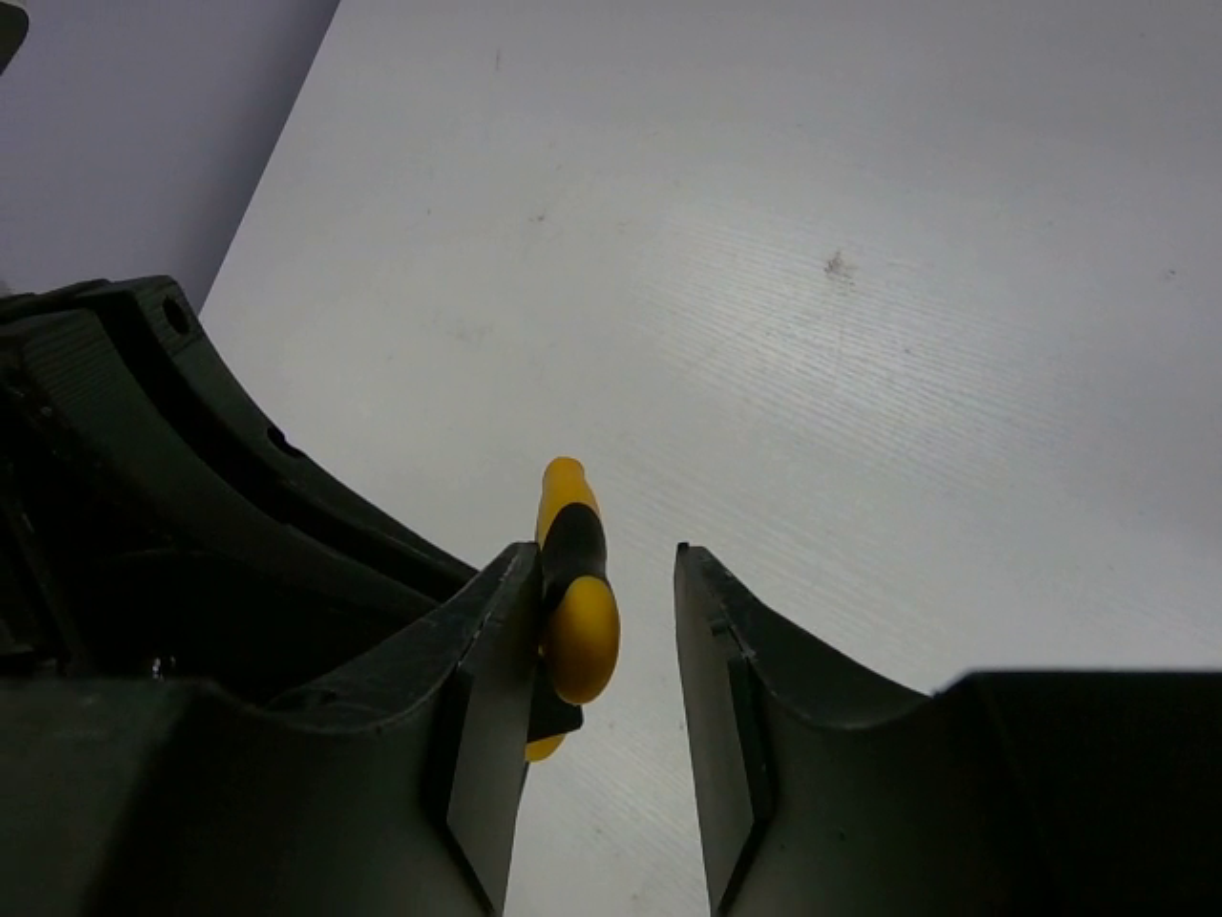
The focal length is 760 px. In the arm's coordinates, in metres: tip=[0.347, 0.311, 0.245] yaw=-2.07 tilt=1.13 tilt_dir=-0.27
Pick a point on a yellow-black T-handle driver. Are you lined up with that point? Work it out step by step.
Yellow-black T-handle driver: pixel (579, 650)
Where the gripper would land, going straight down: (604, 560)
Gap right in the picture ~ 0.001 m
Gap up in the picture ~ -0.017 m
Picture right, in the arm's axes = (cos(yaw), sin(yaw)) = (cos(-2.07), sin(-2.07)) = (-0.479, -0.878)
Picture up, in the arm's axes = (-sin(yaw), cos(yaw)) = (0.878, -0.479)
Move = gap right * picture right + gap up * picture up = 0.001 * (-0.479, -0.878) + (-0.017) * (0.878, -0.479) = (-0.015, 0.007) m
Goal = tip + move = (0.347, 0.311) + (-0.015, 0.007) = (0.332, 0.318) m
Length of the move = sqrt((-0.015)**2 + 0.007**2) = 0.017 m
Lined up (within 0.02 m)? 0.017 < 0.02, so yes
